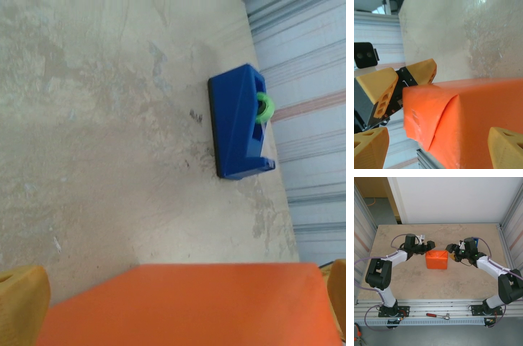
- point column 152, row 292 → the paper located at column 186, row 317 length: 4.6 cm
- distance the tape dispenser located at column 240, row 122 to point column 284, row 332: 30.9 cm
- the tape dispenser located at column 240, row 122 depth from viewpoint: 37.8 cm
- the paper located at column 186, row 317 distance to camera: 12.5 cm
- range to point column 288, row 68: 66.5 cm
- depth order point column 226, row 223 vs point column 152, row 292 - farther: point column 226, row 223
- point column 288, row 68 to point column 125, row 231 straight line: 60.8 cm
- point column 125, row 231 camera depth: 24.9 cm
